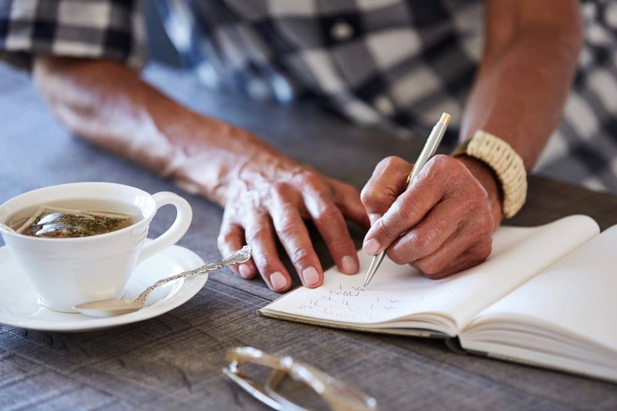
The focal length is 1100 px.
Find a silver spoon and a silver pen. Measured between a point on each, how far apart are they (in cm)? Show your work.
Silver spoon: pixel (140, 298), depth ≈ 68.9 cm
Silver pen: pixel (410, 178), depth ≈ 73.6 cm
Offset across the image ≈ 19.0 cm
Depth offset = 73.6 - 68.9 = 4.7 cm
Distance = √(offset across the image² + depth offset²) = √(19.0² + 4.7²) = 19.6 cm
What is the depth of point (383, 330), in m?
0.667
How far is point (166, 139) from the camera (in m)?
0.972
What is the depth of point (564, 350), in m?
0.632
